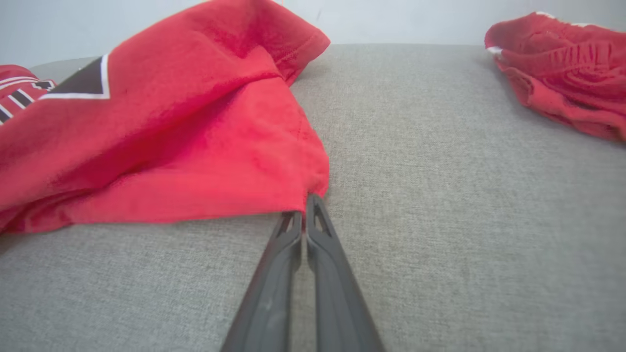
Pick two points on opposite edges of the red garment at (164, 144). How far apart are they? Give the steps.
Physical size ≈ 10.7 cm
Opposite edges: (156, 24), (170, 221)
Size in pixels = √((170 - 156)² + (221 - 24)²) = 197 px
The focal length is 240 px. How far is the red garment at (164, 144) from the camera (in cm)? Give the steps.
Depth = focal length × physical size / size in pixels = 240 × 10.7 / 197 = 13.0 cm
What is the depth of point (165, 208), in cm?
12.9
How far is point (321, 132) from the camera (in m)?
0.171
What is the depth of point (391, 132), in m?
0.167
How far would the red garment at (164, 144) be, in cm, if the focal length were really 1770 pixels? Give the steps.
Depth = focal length × physical size / size in pixels = 1770 × 10.7 / 197 = 96.1 cm
